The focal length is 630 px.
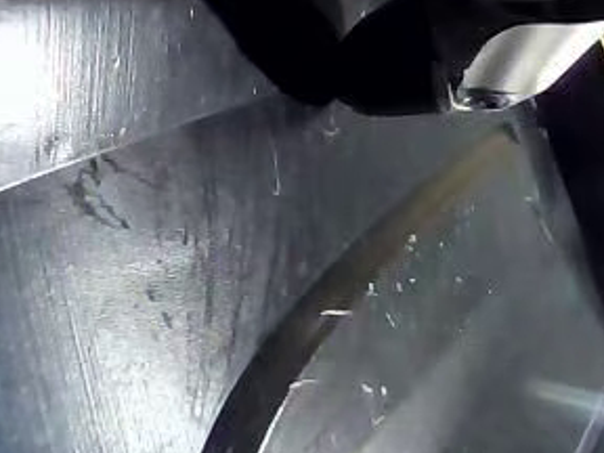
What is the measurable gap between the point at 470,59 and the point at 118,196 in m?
0.05

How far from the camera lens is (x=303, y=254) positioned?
0.11m

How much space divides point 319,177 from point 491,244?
0.190 ft

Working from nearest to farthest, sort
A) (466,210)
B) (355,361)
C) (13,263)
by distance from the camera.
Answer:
(13,263), (355,361), (466,210)

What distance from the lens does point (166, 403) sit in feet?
0.28

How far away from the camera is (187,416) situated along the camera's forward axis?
0.285 ft

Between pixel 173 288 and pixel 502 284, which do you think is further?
pixel 502 284

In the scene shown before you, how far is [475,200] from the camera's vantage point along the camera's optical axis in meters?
0.15

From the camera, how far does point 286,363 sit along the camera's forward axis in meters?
0.10

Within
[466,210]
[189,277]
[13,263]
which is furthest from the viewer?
[466,210]

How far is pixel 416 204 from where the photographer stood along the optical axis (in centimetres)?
12.9

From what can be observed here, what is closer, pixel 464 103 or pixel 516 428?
pixel 464 103

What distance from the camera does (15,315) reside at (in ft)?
0.22

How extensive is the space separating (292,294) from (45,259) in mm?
43

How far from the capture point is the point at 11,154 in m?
0.07

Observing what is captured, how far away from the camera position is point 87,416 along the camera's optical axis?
7.5 centimetres

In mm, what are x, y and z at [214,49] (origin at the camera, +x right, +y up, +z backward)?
(-13, 26, -90)

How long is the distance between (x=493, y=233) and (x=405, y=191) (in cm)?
3.4

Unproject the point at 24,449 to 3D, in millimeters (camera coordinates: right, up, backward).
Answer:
(-30, -24, -68)

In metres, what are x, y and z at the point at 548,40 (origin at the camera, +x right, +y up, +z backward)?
(0.029, 0.023, -0.080)

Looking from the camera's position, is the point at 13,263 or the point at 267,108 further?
the point at 267,108

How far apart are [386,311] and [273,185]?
3.5 cm
